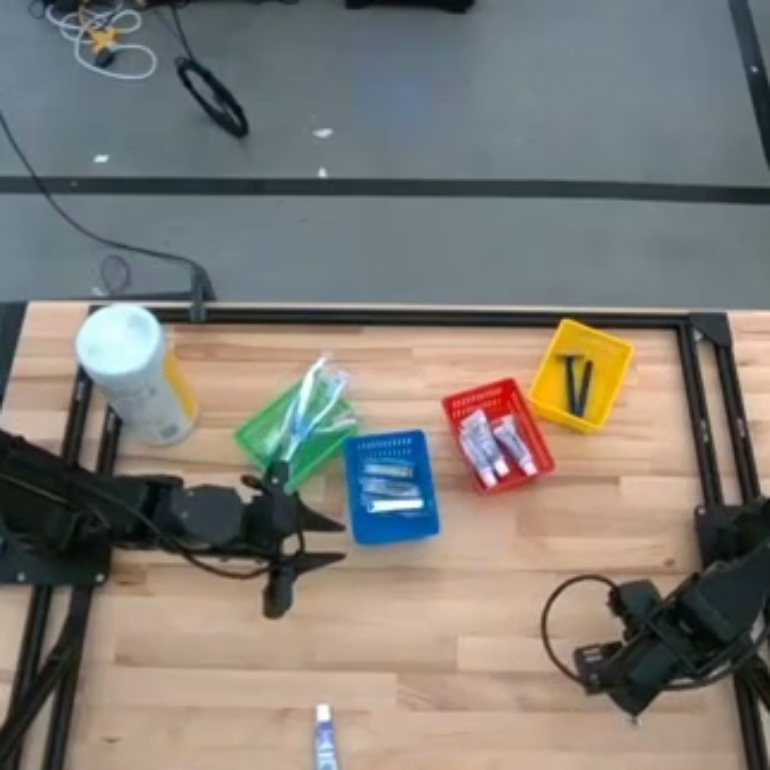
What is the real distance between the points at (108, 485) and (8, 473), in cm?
10.3
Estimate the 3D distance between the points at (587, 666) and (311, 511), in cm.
37.0
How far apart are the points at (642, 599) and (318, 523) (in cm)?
39.8
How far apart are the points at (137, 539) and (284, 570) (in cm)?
16.3
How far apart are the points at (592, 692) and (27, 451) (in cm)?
66.0
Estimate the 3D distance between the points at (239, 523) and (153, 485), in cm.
10.4
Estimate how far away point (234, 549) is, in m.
0.853
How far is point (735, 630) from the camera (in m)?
0.725
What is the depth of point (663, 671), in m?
0.768
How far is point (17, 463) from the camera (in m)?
0.728
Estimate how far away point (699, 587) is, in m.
0.739
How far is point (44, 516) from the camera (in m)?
0.892
